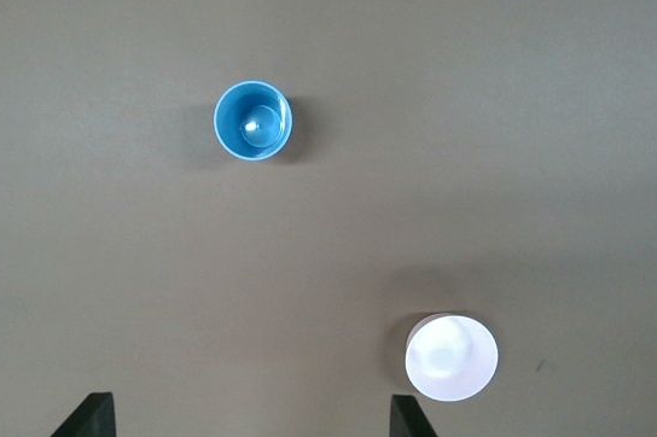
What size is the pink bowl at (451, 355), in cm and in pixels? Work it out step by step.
Physical span ≈ 12.3 cm
Opposite edges: (405, 357), (499, 357)
Span in the image = 499 - 405 = 94 px
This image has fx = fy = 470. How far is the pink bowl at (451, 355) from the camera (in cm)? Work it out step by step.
Depth = focal length * physical span / span in the image = 470 * 12.3 / 94 = 61.5 cm
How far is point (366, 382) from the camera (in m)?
0.651
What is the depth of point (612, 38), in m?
0.554
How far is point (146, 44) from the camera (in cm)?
57.6
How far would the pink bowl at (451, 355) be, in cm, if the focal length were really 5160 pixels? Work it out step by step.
Depth = focal length * physical span / span in the image = 5160 * 12.3 / 94 = 675.2 cm
